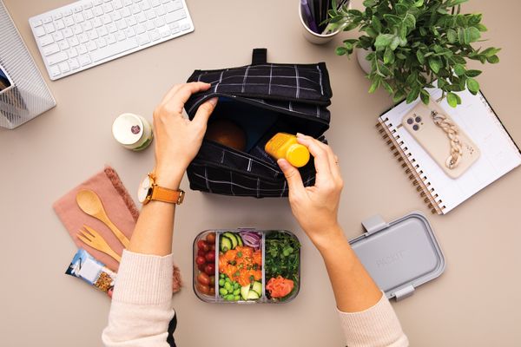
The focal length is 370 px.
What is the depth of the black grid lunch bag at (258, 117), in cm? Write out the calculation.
Opposite edges: (258, 48), (258, 198)
Physical size: about 30.6 cm
Size in the image = 198 - 48 = 150 px
Distance from the camera = focal length * physical size / size in the image = 370 * 30.6 / 150 = 75.5 cm
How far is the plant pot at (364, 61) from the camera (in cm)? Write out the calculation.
Opposite edges: (362, 48), (366, 74)
Physical size: about 6.1 cm
Size in the image = sqrt((366 - 362)^2 + (74 - 48)^2) = 26 px
Distance from the camera = focal length * physical size / size in the image = 370 * 6.1 / 26 = 86.8 cm
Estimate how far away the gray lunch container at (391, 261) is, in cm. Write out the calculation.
Opposite edges: (363, 222), (407, 295)
Physical size: about 20.7 cm
Size in the image = sqrt((407 - 363)^2 + (295 - 222)^2) = 85 px
Distance from the camera = focal length * physical size / size in the image = 370 * 20.7 / 85 = 90.1 cm
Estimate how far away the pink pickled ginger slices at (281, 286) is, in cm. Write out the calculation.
Opposite edges: (265, 286), (294, 286)
Physical size: about 6.5 cm
Size in the image = 294 - 265 = 29 px
Distance from the camera = focal length * physical size / size in the image = 370 * 6.5 / 29 = 82.9 cm
